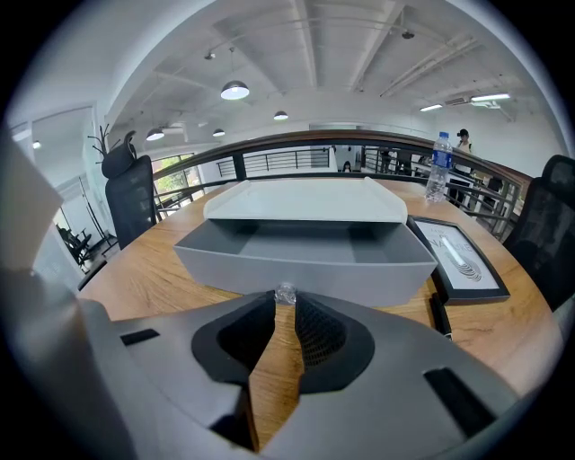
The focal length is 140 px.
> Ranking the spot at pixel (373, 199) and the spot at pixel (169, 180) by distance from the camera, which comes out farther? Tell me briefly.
The spot at pixel (169, 180) is more distant.
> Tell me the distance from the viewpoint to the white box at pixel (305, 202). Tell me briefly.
The white box at pixel (305, 202) sits about 169 millimeters away.
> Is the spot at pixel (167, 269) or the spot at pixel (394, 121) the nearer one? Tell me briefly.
Closer: the spot at pixel (167, 269)
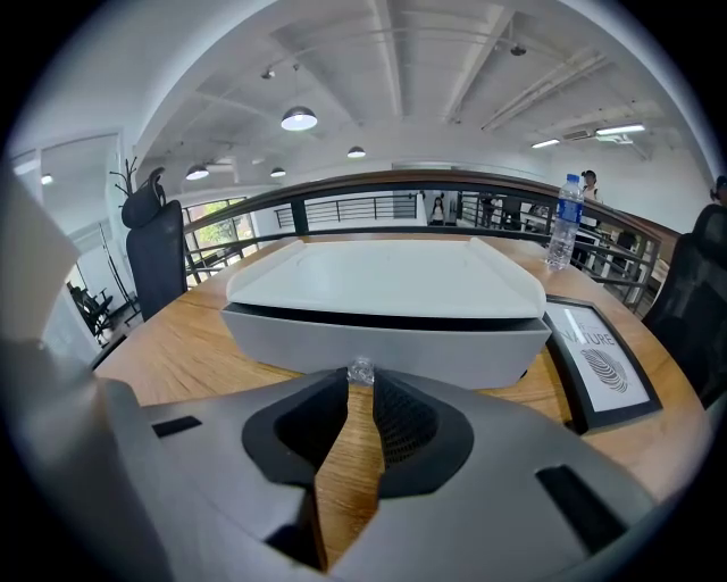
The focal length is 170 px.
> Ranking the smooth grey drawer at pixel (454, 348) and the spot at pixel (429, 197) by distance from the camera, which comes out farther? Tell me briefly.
The spot at pixel (429, 197) is more distant.
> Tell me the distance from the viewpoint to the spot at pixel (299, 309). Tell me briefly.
The spot at pixel (299, 309) sits about 120 millimeters away.
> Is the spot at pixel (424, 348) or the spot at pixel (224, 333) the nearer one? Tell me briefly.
Closer: the spot at pixel (424, 348)
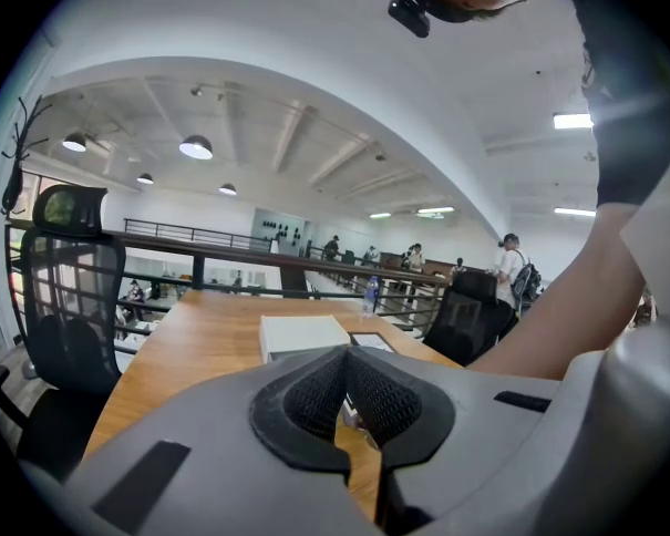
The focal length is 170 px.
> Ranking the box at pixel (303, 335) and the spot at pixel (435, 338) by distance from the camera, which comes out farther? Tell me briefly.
The spot at pixel (435, 338) is more distant.
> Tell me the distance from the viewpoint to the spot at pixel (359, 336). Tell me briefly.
The spot at pixel (359, 336) sits about 658 millimeters away.
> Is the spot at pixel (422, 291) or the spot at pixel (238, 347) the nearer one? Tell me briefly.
Closer: the spot at pixel (238, 347)
